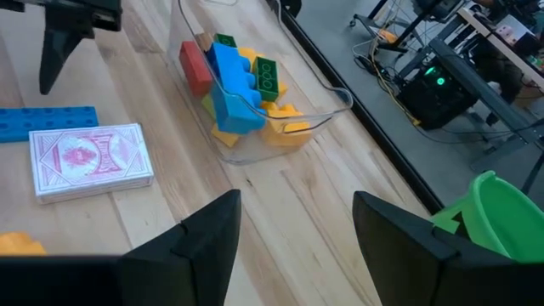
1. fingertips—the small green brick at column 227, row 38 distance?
That's about 41.0 cm.
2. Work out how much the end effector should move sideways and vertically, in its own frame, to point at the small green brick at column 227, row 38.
You'd move 8.5 cm to the left and 7.3 cm up.
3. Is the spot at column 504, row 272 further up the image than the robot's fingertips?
No.
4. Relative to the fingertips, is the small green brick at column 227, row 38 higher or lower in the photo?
In the photo, the small green brick at column 227, row 38 appears higher than the fingertips.
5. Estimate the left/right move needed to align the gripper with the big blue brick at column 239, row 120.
My estimate is 5.0 cm to the left.
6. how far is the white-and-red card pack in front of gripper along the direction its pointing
Approximately 14.0 cm.
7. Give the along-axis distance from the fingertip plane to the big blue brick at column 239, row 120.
Still 22.2 cm.
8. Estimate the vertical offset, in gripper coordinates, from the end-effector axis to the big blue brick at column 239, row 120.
The up/down offset of the big blue brick at column 239, row 120 from the tool axis, in the gripper's own frame, is 2.2 cm down.
